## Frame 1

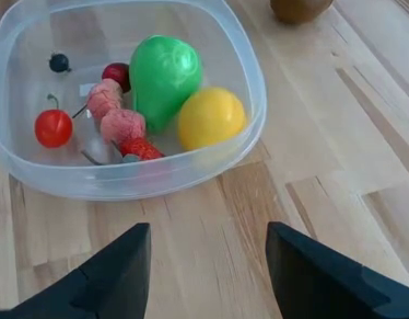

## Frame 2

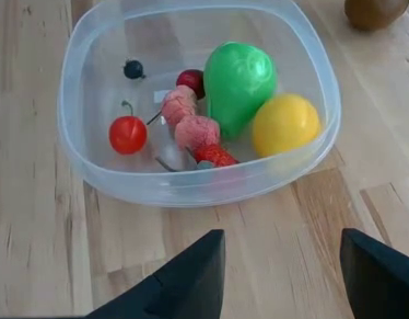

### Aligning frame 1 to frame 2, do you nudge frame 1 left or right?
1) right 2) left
1) right

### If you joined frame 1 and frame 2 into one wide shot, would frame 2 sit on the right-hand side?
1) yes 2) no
2) no

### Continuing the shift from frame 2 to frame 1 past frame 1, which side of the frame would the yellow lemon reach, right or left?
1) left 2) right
1) left

